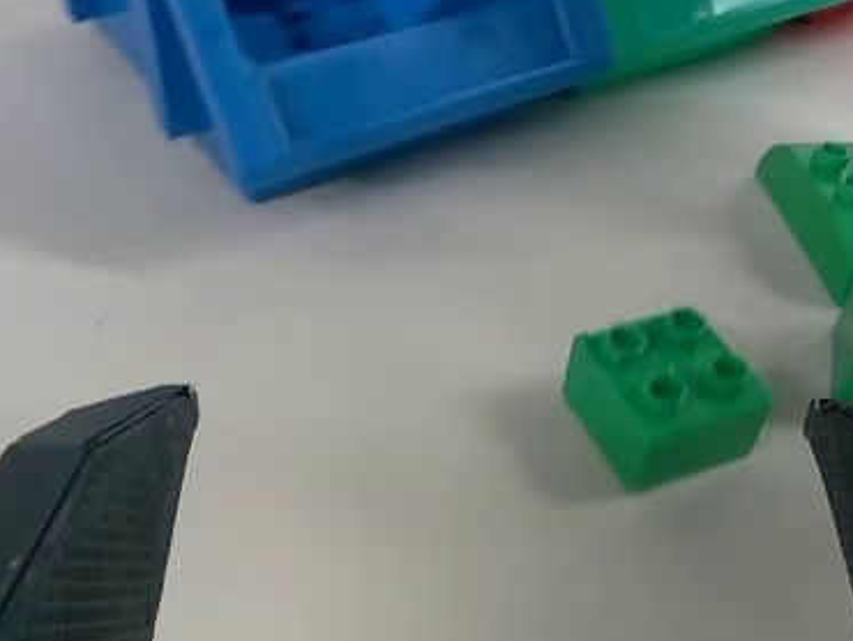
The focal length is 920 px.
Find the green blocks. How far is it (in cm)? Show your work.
Location: (667, 400)
Edges: (582, 422), (748, 366)
Size in the image = sqrt((748 - 582)^2 + (422 - 366)^2) = 175 px
Actual size: about 3.8 cm
Depth = focal length * actual size / size in the image = 920 * 3.8 / 175 = 20.0 cm
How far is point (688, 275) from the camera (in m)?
0.250
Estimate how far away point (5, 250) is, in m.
0.251
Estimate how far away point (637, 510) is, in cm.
19.5
